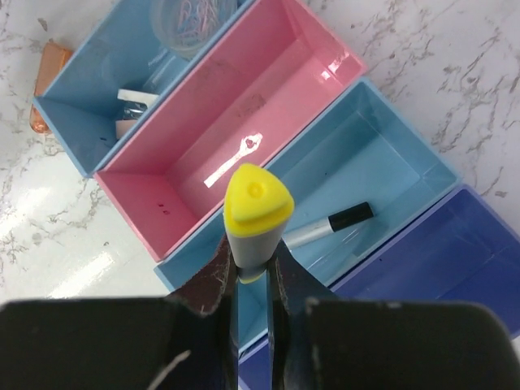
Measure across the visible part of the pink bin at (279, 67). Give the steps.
True span ≈ 16.2 cm
Opposite edges: (122, 213), (322, 24)
Span in the image = √((322 - 122)² + (213 - 24)²) = 275 px
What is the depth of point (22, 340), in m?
0.031
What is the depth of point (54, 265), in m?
0.319
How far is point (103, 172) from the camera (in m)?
0.210
